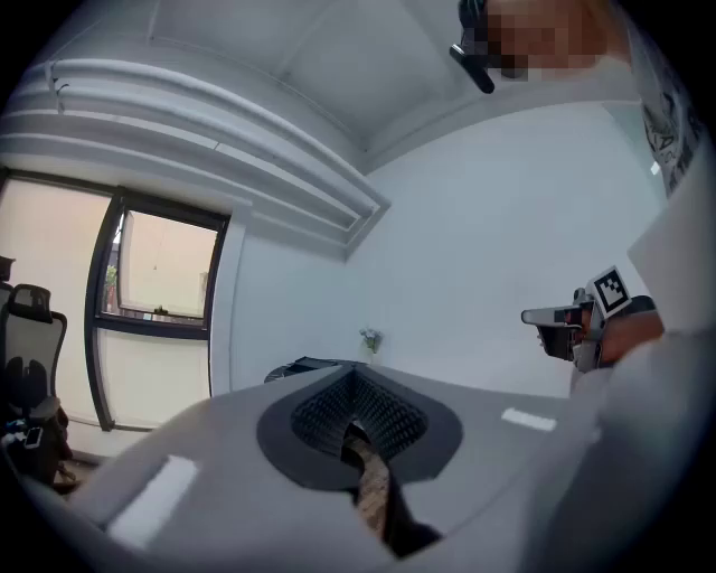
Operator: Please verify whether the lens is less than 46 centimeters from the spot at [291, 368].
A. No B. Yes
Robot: A. No
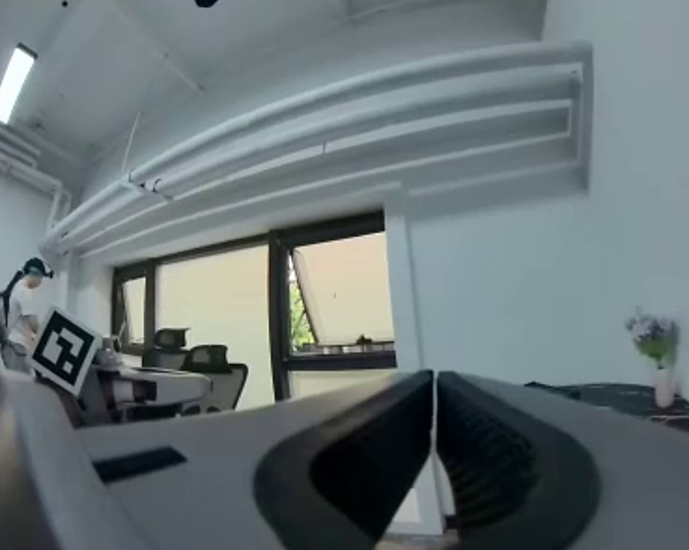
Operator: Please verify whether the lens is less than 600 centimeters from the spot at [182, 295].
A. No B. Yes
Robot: B. Yes
